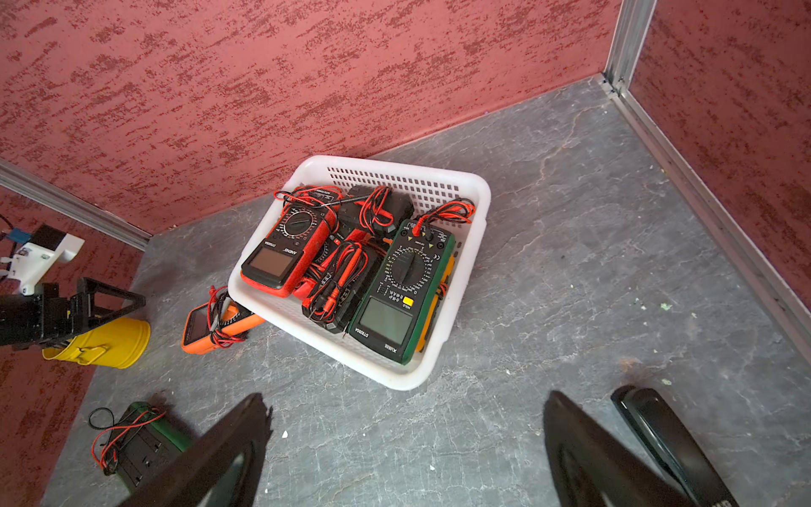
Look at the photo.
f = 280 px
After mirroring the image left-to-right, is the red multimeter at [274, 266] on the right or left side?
right
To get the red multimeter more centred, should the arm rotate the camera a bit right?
no
